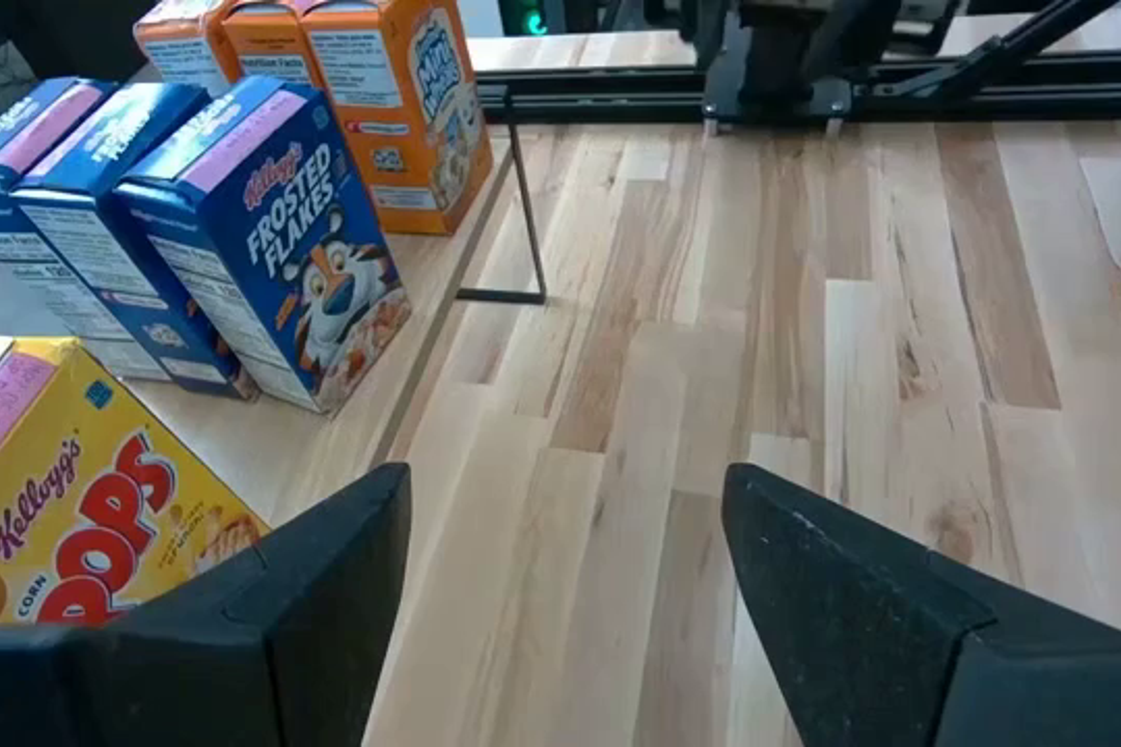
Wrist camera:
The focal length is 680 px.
### What's the actual width across the blue cereal box at (245,196)?
8.0 centimeters.

### Give me the longest visible dimension of the blue cereal box at (245,196).
12.4 centimeters.

### Which one is closer to the lens, the yellow cereal box at (57,515) or the orange cereal box at (258,34), in this image?
The yellow cereal box.

